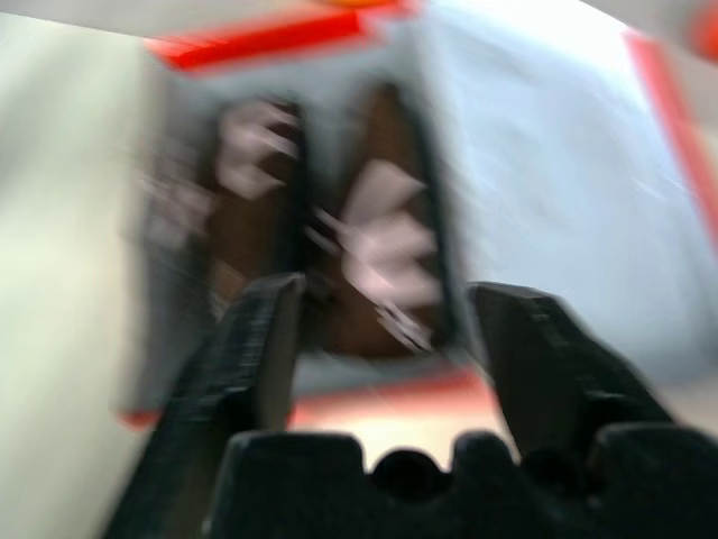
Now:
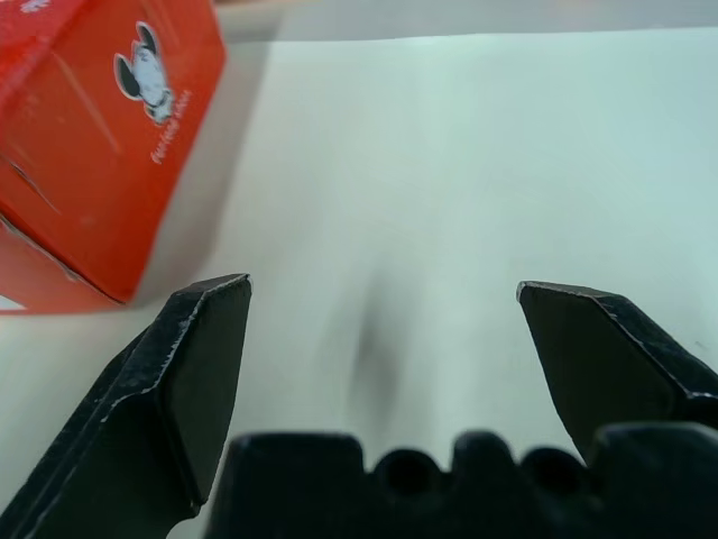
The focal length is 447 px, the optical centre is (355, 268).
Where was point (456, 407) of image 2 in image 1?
hidden
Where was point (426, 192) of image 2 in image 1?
hidden
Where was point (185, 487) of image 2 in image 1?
on the gripper
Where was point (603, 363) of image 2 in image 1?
on the gripper
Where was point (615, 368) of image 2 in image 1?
on the gripper
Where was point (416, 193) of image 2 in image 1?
hidden
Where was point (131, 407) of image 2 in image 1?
on the gripper
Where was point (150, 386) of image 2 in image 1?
on the gripper
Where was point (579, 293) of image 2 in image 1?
on the gripper
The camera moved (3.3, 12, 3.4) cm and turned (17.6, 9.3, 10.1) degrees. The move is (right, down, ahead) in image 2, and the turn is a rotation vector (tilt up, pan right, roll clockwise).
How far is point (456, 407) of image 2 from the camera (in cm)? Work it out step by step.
Match in image 1: hidden, so can't triangulate
Depth by eye ≈ 14.1 cm
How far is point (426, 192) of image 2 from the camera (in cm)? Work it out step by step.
Match in image 1: hidden, so can't triangulate
Depth by eye ≈ 19.6 cm
